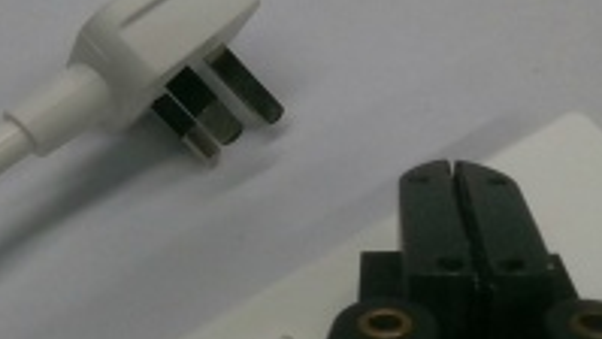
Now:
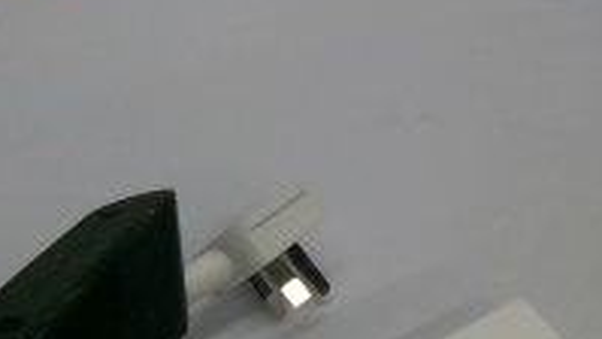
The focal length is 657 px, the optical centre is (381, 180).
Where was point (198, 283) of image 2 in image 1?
[51, 117]
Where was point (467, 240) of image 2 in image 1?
[492, 31]
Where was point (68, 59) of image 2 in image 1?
out of view
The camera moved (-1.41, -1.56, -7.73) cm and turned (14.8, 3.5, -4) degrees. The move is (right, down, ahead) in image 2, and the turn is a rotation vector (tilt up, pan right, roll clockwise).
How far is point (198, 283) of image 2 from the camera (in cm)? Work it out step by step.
Same point in image 1: (51, 117)
Lens distortion: small
Without the rotation = (51, 117) rotated by (-14.8, -3.5, 4) degrees = (-3, 263)
Shift in x = -3 − 198 = -201 px
Pixels from centre = -3 − 381 = -384 px
Depth = (focal length × move right − pixels from centre × move ahead) ÷ shift = (657 × (-1.41) − (-384) × (-7.73)) ÷ (-201) = (-926.37 − 2968.32) ÷ (-201) = -3894.69 ÷ (-201) = 19.4 cm
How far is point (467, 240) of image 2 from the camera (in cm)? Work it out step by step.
Same point in image 1: (492, 31)
Lens distortion: small
Without the rotation = (492, 31) rotated by (-14.8, -3.5, 4) degrees = (453, 210)
Shift in y = 210 − 240 = -30 px
Pixels from centre = 210 − 180 = 30 px
Depth = (focal length × move down − pixels from centre × move ahead) ÷ shift = (657 × (-1.56) − 30 × (-7.73)) ÷ (-30) = (-1024.92 − (-231.9)) ÷ (-30) = -793.02 ÷ (-30) = 26.4 cm
